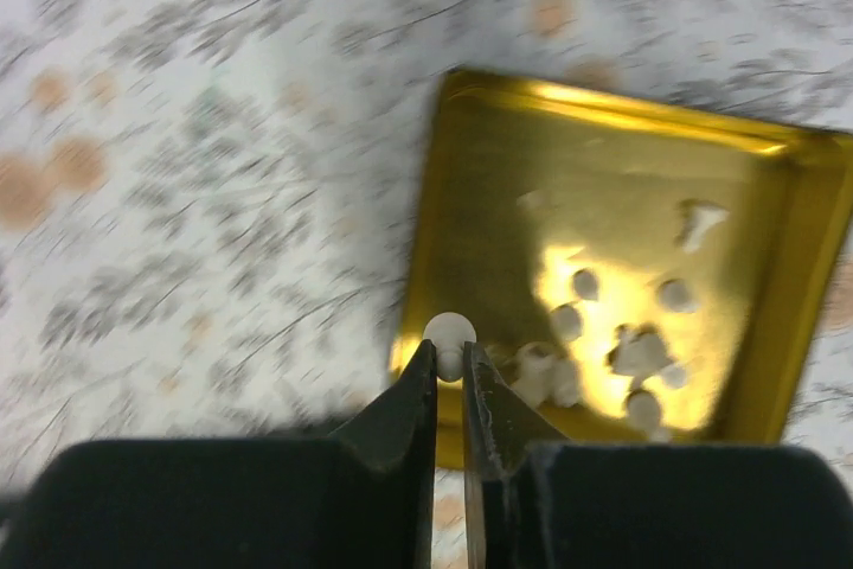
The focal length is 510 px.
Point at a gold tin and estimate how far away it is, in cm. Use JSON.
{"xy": [566, 168], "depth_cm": 24.6}
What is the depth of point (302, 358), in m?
0.276
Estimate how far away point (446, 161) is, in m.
0.249
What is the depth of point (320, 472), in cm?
3.3
